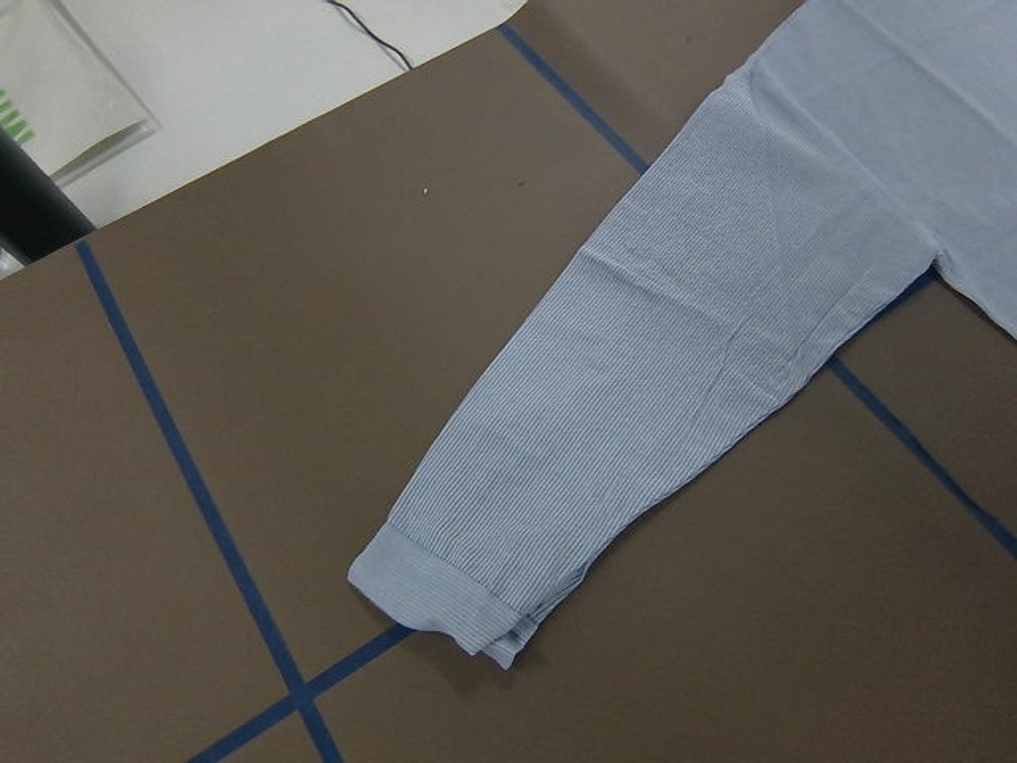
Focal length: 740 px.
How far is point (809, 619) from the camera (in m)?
0.394
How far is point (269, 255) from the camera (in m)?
0.467
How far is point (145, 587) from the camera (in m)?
0.407
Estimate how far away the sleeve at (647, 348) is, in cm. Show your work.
Actual span ≈ 40.2 cm
Opposite edges: (383, 607), (849, 152)
Apparent span = √((849 − 383)² + (607 − 152)²) = 651 px
Depth = focal length × actual span ÷ apparent span = 740 × 40.2 ÷ 651 = 45.7 cm
